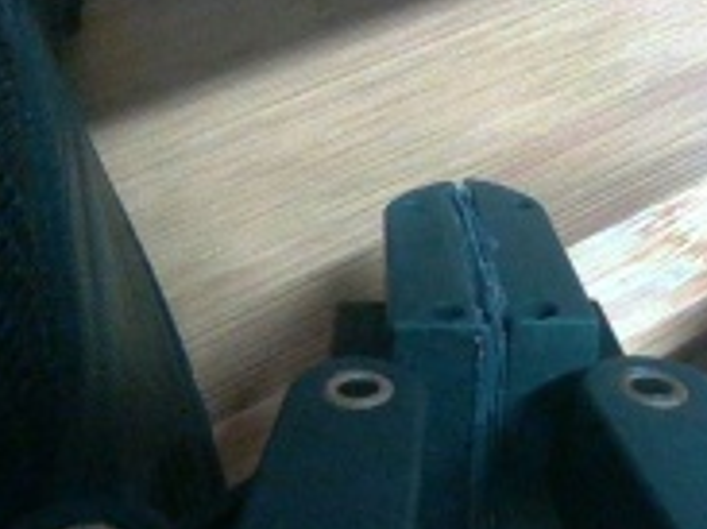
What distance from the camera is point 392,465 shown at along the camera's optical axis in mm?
62

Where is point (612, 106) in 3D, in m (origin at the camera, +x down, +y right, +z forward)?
(-0.027, 0.044, 0.139)

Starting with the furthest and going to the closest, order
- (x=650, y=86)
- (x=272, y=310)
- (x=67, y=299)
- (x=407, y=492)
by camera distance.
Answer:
(x=650, y=86) → (x=272, y=310) → (x=67, y=299) → (x=407, y=492)

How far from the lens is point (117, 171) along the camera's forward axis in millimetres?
134

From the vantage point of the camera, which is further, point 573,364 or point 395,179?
point 395,179

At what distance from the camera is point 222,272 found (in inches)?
4.87

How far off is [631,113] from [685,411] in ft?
0.271

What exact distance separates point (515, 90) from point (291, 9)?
45 millimetres

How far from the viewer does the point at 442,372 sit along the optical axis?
0.250 ft

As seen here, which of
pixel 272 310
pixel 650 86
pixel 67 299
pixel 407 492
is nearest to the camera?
pixel 407 492

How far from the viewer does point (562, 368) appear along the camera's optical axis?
76 millimetres

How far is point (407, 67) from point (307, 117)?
2.1cm

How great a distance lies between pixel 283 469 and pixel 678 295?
0.074 metres

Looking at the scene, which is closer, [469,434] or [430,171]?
[469,434]

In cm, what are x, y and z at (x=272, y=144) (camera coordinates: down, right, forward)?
(-2.0, -1.3, 13.6)

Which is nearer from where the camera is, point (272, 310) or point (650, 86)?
point (272, 310)

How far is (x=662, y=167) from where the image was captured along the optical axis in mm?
132

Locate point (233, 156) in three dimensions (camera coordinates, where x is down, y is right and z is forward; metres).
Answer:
(-0.018, -0.019, 0.135)

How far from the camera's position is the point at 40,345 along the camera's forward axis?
0.081m

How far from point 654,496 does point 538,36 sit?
0.108 m

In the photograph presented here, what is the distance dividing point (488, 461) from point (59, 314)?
0.138ft

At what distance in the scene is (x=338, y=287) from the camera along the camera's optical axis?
0.399 ft

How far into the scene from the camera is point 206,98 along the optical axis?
0.142m
